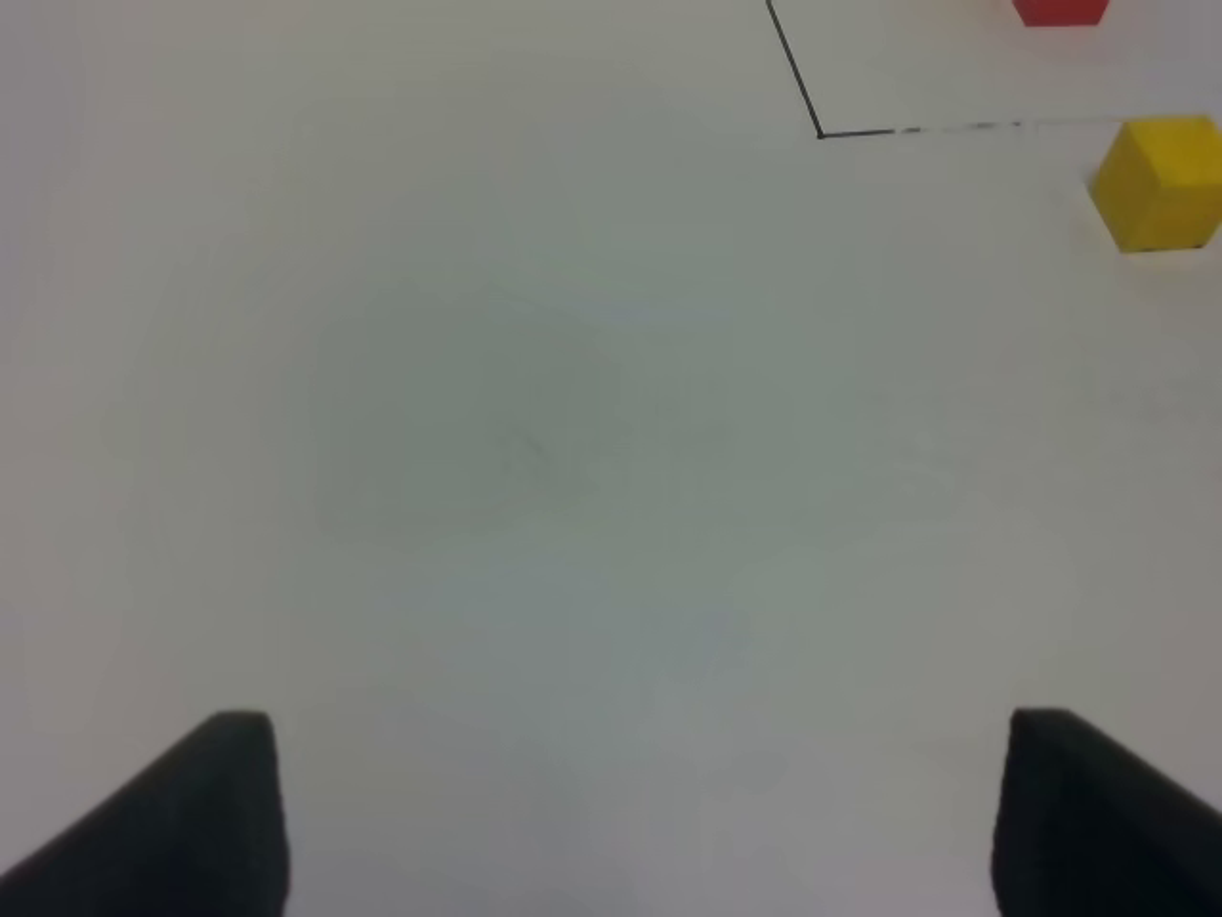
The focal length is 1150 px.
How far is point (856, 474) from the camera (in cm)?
41.6
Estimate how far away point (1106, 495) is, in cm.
41.9
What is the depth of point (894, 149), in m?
0.52
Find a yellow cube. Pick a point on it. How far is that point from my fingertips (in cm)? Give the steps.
Where the fingertips would meet: pixel (653, 748), depth ≈ 12.4 cm
Yellow cube: pixel (1156, 190), depth ≈ 46.6 cm
Ahead = object depth - fingertip depth = 46.6 - 12.4 = 34.2 cm
Right of the fingertips ≈ 21.0 cm
Down from the fingertips ≈ -14.0 cm
Straight-line distance = sqrt(ahead^2 + right^2 + down^2) = sqrt(34.2^2 + 21.0^2 + (-14.0)^2) = 42.5 cm
